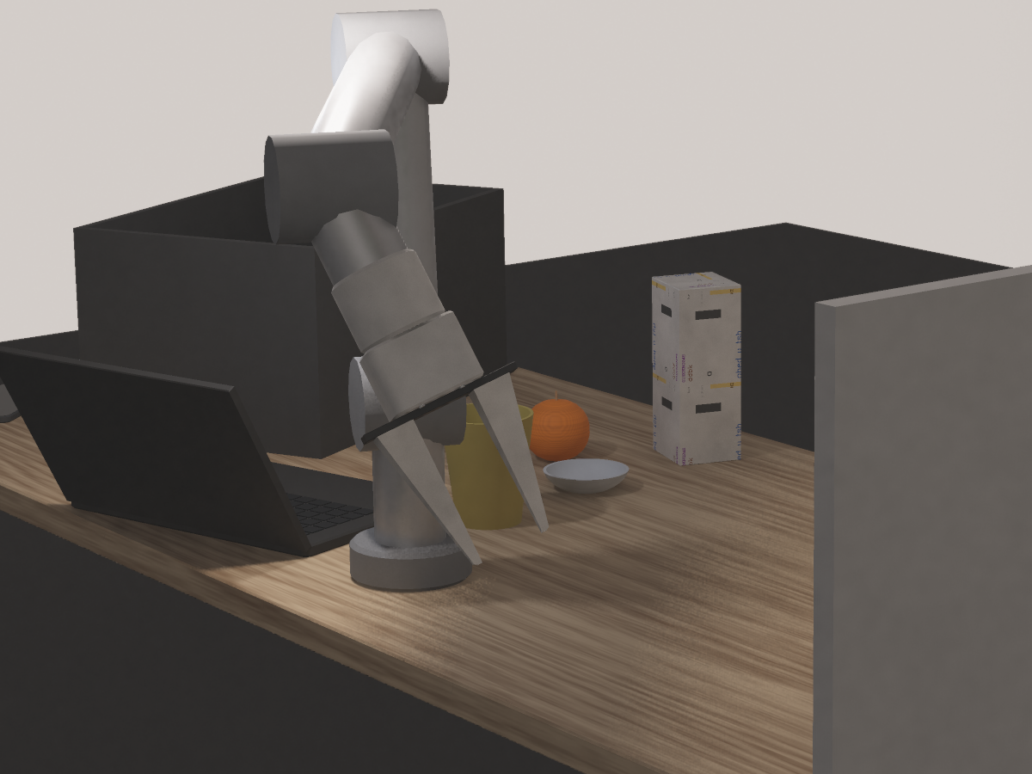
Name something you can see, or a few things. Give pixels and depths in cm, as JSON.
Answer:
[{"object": "bowl", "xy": [586, 475], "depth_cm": 305.8}, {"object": "laptop", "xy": [176, 457], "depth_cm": 282.2}]

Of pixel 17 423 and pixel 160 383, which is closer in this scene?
pixel 160 383

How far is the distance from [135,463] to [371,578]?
299mm

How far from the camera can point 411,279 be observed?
7.596ft

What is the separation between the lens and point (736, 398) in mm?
3116

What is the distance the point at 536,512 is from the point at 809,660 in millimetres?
304

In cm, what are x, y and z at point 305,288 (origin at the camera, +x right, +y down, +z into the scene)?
(-21.4, -10.0, 313.0)

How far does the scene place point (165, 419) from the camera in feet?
9.15

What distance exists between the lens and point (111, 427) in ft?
9.36

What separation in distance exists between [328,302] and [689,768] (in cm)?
101.6

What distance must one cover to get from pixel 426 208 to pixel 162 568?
43.4 centimetres

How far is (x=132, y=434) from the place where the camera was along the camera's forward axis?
9.317 feet

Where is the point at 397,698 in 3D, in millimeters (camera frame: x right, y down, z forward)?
(-199, 525, 5187)

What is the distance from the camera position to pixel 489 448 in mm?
2864

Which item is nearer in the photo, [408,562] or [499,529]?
[408,562]

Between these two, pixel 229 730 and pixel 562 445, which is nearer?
pixel 562 445

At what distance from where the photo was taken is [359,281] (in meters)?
2.31

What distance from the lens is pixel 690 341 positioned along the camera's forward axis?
308.6 centimetres
